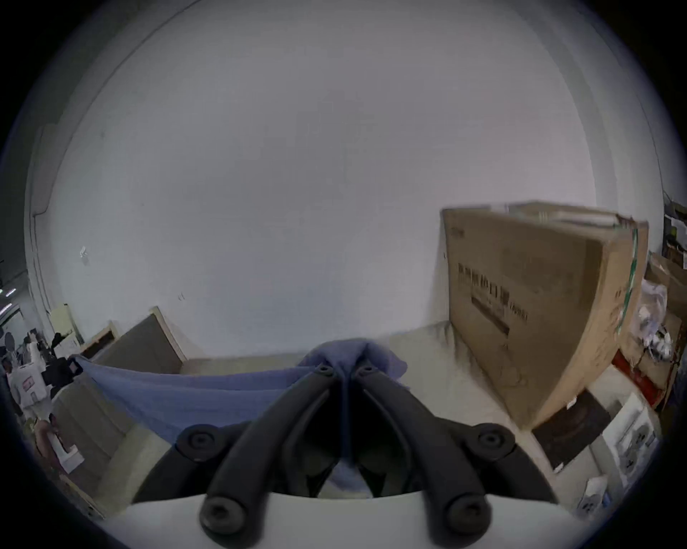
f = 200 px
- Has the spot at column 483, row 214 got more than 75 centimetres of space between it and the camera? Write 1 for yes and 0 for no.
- 0
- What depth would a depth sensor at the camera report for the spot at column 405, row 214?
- 69.4 centimetres.
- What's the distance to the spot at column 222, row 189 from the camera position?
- 66.7 centimetres.
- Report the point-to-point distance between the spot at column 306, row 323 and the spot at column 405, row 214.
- 59.4 centimetres.
